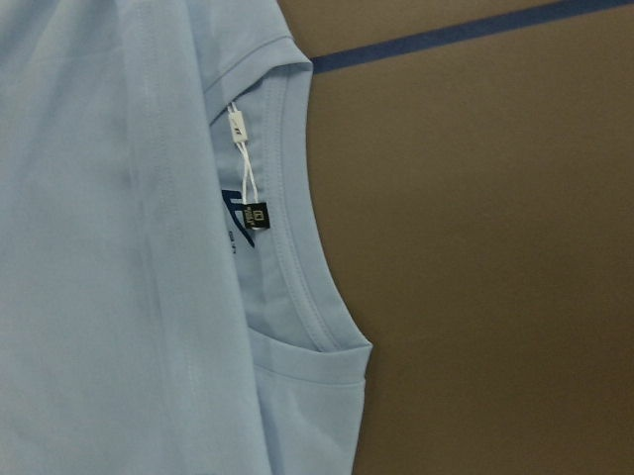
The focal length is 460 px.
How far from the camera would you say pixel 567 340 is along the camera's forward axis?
22.7 cm

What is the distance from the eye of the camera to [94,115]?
0.283m

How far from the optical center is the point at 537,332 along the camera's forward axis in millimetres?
230

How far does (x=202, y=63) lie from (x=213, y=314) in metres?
0.148

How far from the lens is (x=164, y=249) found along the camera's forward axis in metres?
0.263

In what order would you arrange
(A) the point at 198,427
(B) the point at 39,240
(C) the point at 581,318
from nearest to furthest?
(C) the point at 581,318
(A) the point at 198,427
(B) the point at 39,240

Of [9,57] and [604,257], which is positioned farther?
[9,57]

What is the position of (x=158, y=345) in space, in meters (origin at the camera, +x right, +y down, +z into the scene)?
(-0.091, 0.063, 0.261)

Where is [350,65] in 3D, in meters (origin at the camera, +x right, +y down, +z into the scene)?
(0.018, -0.097, 0.260)

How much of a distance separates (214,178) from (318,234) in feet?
0.221

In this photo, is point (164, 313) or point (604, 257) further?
point (164, 313)

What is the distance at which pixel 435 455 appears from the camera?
0.232 m

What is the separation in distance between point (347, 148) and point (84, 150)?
0.532 feet

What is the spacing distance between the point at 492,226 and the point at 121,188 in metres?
0.214

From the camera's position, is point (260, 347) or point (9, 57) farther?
point (9, 57)

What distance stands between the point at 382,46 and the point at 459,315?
0.154 m

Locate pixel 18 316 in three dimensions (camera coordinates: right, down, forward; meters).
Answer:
(-0.183, 0.049, 0.279)

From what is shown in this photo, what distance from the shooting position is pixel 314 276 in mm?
250

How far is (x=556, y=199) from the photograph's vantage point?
0.771 ft

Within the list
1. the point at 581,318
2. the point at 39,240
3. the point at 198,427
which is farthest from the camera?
the point at 39,240

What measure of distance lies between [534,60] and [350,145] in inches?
4.21

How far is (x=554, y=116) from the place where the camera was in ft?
0.784

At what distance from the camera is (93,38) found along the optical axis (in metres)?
0.290
